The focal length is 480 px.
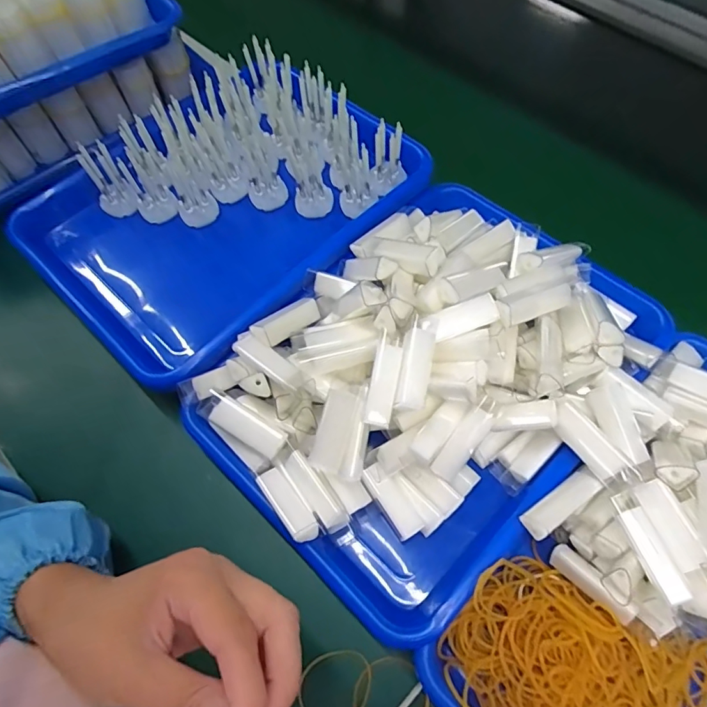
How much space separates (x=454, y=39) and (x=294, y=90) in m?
1.375

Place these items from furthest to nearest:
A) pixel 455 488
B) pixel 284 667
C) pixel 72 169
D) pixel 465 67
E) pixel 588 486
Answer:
pixel 465 67
pixel 72 169
pixel 455 488
pixel 588 486
pixel 284 667

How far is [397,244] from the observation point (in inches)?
15.25

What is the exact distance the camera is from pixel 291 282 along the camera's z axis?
40.4 cm

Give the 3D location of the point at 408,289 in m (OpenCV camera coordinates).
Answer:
(0.043, -0.049, 0.375)

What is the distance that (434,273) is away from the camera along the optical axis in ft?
1.221

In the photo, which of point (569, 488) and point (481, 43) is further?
point (481, 43)

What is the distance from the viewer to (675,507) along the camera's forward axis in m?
0.290

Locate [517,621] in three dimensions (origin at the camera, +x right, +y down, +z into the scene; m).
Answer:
(0.102, 0.166, 0.288)

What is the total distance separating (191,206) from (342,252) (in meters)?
0.158

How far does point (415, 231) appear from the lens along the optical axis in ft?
1.322

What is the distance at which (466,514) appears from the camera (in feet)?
1.119

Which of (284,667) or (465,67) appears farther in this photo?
(465,67)

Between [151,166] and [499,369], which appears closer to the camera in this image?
[499,369]

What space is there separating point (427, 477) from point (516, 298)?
0.144 m

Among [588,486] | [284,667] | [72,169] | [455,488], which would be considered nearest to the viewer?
[284,667]

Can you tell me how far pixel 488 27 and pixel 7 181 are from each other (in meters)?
1.449

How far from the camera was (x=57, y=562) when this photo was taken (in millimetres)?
258

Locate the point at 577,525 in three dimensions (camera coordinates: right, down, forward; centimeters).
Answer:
(15.4, 11.9, 32.1)

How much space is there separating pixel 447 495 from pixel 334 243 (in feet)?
0.750

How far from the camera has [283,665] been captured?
0.197 metres

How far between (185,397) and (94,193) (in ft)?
0.822

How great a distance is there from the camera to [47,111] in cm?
51.2
